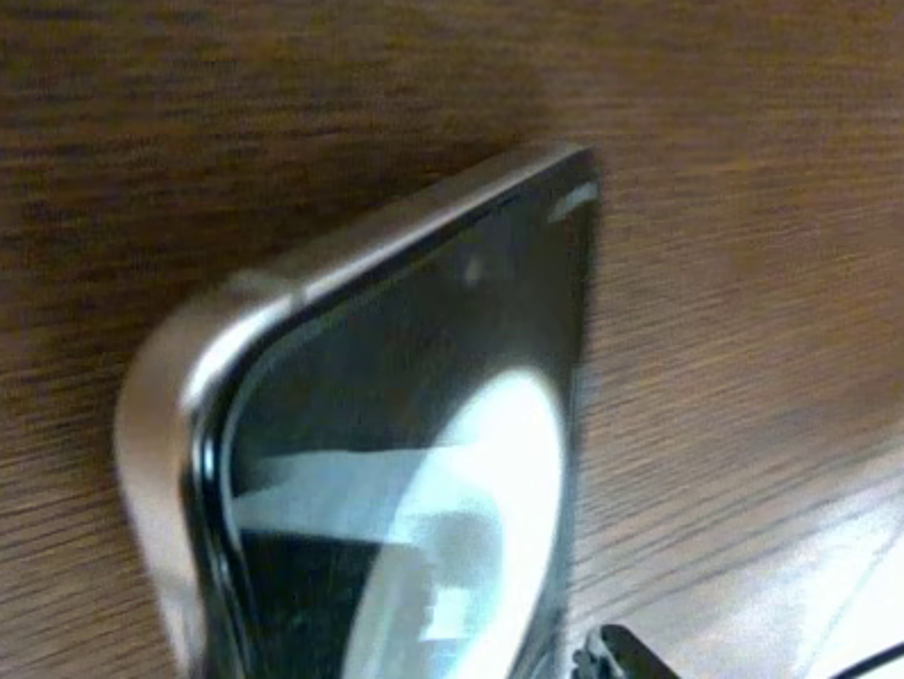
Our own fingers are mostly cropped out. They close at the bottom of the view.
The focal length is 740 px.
Does the hand have to go higher or lower in its camera image to point at the phone?
up
Say the depth of the phone. Measure in mm.
75 mm
how far left or right do the fingers have to go to be in line with the phone
Measure in mm.
left 10 mm
